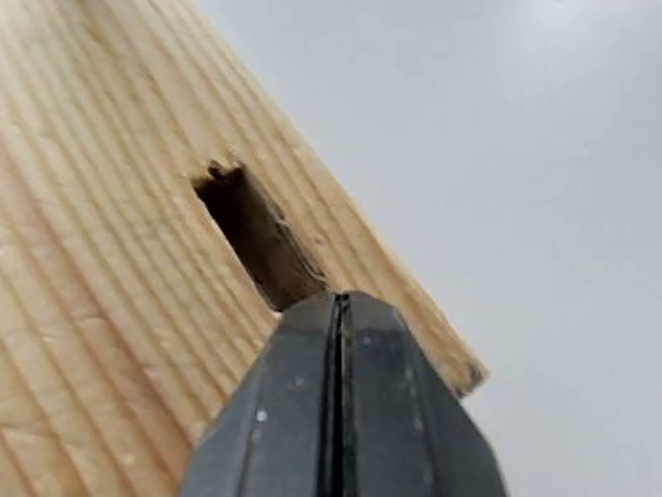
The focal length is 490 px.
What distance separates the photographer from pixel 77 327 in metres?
0.095

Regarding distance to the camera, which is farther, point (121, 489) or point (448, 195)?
point (448, 195)

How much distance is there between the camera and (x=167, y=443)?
0.290 feet

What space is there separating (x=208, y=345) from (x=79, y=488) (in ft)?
0.102

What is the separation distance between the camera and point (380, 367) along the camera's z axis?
0.071 m

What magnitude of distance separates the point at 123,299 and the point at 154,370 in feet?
0.051

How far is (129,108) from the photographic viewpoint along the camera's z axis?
0.120 m

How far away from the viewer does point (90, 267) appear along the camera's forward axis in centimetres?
10.1

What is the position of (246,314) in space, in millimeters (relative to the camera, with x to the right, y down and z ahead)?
(-18, 14, 103)

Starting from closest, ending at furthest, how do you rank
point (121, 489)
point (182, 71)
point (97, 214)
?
point (121, 489) → point (97, 214) → point (182, 71)

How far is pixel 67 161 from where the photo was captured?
110 mm

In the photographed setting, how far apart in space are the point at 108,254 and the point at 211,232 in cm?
2.1

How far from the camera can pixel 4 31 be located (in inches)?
4.77

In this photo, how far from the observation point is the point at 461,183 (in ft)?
0.510

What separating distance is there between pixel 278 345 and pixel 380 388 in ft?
0.075

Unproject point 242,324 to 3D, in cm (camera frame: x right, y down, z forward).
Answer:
(-1.8, 1.6, 10.2)

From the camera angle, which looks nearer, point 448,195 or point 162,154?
point 162,154

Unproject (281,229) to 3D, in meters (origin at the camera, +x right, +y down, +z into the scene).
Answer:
(-0.011, -0.004, 0.114)

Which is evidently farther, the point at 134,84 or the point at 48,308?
the point at 134,84

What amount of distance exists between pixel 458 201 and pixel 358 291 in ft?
0.194

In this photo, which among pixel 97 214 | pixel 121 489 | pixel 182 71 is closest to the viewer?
pixel 121 489

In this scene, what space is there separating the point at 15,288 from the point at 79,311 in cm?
1.2

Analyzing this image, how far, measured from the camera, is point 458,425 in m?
0.063
